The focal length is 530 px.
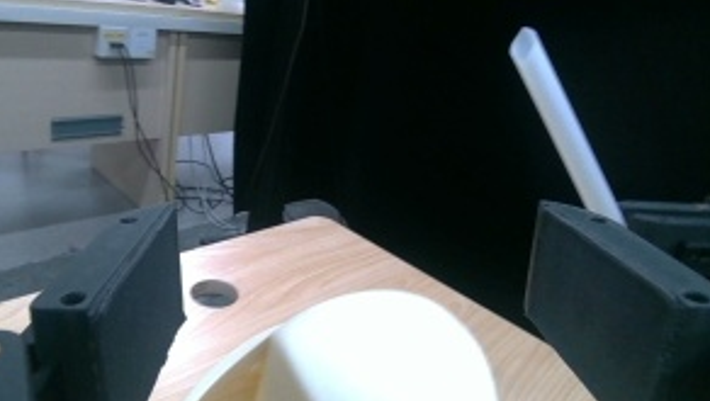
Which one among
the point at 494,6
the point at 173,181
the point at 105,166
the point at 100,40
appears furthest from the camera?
the point at 105,166

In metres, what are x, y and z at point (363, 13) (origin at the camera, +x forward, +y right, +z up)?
(1.538, 0.021, 0.540)

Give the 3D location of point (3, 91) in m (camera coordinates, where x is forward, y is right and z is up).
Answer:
(1.274, -0.906, 0.283)

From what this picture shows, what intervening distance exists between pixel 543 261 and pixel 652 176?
3.805 ft

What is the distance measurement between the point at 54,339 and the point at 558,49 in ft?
4.167

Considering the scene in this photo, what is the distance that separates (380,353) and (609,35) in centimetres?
112.3

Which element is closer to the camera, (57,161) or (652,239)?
(652,239)

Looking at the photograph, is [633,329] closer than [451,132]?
Yes

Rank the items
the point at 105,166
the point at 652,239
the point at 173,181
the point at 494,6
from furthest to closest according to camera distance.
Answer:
1. the point at 105,166
2. the point at 173,181
3. the point at 494,6
4. the point at 652,239

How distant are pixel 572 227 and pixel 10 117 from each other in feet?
5.125

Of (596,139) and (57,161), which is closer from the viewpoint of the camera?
(596,139)

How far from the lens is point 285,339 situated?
0.208 metres

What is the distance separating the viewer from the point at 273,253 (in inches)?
24.85

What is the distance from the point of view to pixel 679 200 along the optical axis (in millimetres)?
1088

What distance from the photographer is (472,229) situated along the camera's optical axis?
4.665 ft

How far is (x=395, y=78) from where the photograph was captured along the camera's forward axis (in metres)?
1.508

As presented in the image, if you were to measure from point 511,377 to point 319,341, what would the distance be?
387 millimetres

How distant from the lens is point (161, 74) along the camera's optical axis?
158.6 centimetres

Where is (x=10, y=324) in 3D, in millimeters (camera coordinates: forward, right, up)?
(428, -299, -108)

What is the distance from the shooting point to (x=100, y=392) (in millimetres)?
65

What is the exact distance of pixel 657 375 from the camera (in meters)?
0.074

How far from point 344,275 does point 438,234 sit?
913 mm

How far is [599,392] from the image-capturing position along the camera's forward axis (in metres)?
0.086
